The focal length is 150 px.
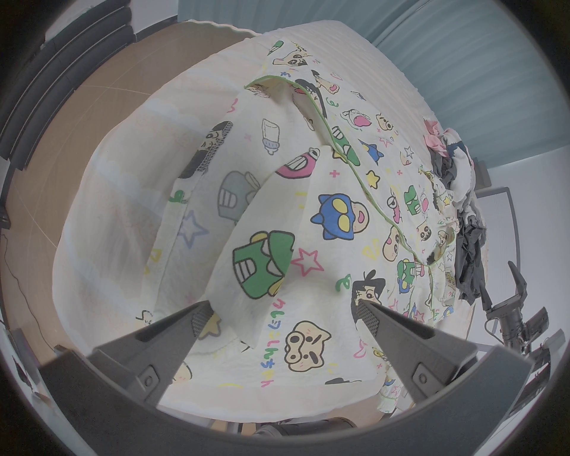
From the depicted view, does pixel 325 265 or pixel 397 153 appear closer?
pixel 325 265

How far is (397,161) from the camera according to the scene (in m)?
0.200

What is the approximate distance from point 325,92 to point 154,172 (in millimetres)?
247

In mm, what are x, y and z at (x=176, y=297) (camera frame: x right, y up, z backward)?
(-73, -47, -85)

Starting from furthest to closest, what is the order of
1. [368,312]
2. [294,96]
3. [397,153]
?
[397,153], [294,96], [368,312]

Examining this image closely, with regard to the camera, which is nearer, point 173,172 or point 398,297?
point 173,172

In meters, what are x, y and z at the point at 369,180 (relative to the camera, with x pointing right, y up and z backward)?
(0.101, 0.056, -0.164)

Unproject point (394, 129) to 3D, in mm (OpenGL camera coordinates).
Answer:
(209, 188, -223)

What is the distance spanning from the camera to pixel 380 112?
0.702ft

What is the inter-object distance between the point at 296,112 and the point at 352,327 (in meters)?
0.213

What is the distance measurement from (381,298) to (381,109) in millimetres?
360

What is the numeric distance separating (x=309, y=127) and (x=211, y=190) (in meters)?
0.111

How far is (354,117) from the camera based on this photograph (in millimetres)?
195

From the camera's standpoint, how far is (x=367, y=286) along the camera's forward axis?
0.137 metres

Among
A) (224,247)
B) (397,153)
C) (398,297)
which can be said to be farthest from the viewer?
(397,153)

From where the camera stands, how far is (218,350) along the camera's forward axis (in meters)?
0.089

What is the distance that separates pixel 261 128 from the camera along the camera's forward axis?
5.33 inches

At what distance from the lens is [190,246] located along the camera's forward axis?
97 mm

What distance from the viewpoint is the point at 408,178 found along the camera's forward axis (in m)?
0.204

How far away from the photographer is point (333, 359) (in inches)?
4.64

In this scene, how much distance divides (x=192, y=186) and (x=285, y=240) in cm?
8.2

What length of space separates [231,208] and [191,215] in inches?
1.17

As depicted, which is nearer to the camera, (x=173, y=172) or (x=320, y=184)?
(x=173, y=172)
